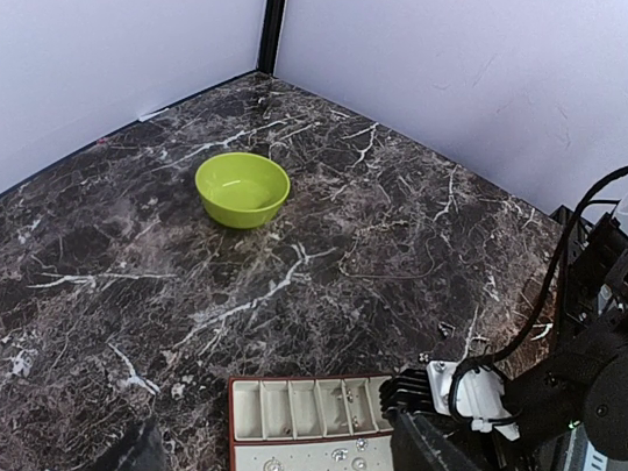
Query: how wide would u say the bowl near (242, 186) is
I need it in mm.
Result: Best guess: 109 mm.
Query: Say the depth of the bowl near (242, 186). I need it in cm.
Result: Roughly 52.1 cm.
